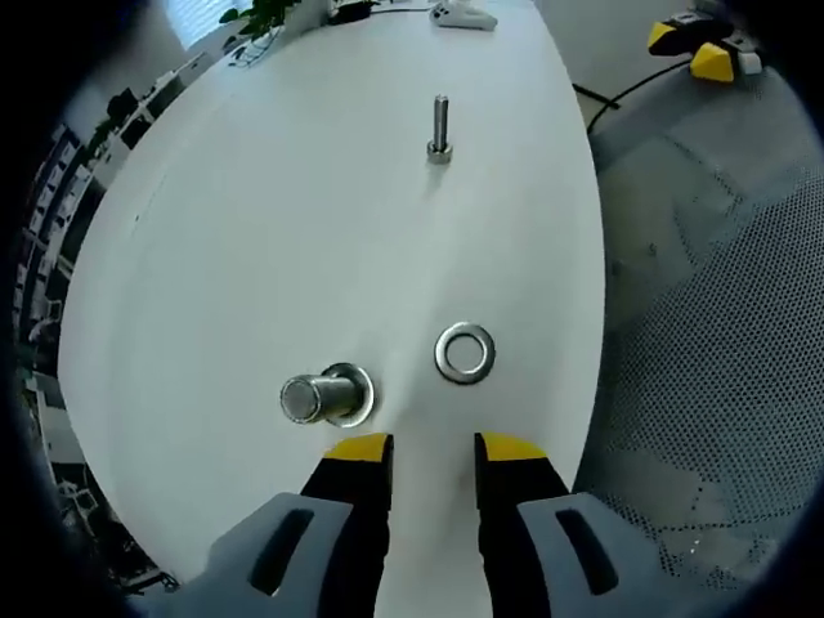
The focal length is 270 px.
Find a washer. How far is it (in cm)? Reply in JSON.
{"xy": [465, 328], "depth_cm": 16.9}
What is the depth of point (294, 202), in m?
0.197
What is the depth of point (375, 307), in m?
0.174
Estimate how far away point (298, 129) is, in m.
0.226
